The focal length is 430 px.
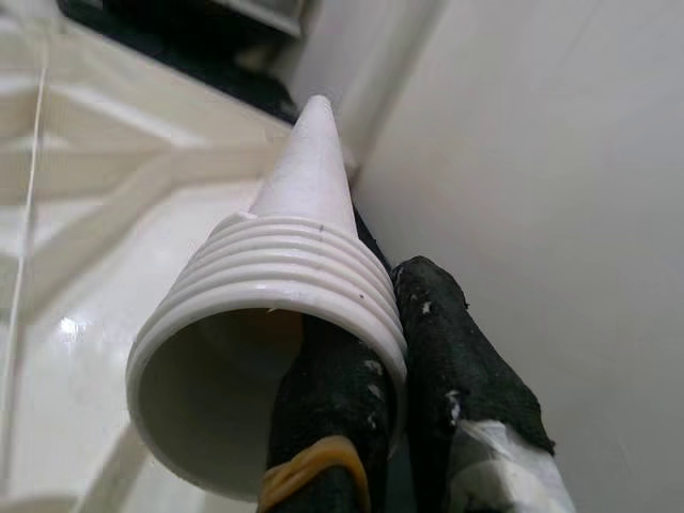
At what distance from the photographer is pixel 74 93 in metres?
0.318

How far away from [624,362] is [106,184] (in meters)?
0.314

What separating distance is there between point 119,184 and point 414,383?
26.0cm

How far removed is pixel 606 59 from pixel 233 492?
313mm

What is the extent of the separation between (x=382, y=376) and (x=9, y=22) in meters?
0.448

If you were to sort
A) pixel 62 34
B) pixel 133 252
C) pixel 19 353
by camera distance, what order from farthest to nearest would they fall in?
pixel 62 34, pixel 133 252, pixel 19 353

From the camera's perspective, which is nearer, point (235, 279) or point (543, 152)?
point (235, 279)

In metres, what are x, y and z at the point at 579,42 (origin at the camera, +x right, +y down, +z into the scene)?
(0.158, -0.141, 0.286)

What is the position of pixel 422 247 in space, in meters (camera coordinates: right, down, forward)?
(0.071, -0.005, 0.384)

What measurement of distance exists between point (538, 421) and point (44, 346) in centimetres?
18.1

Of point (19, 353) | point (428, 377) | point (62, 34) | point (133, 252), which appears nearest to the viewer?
point (428, 377)

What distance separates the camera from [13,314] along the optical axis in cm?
16.9

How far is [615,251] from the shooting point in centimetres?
24.6

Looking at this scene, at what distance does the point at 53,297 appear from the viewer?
187 millimetres

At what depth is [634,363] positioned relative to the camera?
0.746 ft

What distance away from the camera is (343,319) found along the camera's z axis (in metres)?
0.062

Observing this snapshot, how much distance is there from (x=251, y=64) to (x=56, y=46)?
458 mm

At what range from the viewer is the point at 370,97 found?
0.460 m

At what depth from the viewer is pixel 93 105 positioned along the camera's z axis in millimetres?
319

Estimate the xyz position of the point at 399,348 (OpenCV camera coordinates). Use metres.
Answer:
(0.009, 0.015, 0.068)

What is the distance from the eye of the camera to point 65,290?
193 millimetres

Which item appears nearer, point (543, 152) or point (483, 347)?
point (483, 347)

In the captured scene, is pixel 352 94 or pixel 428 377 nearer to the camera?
pixel 428 377
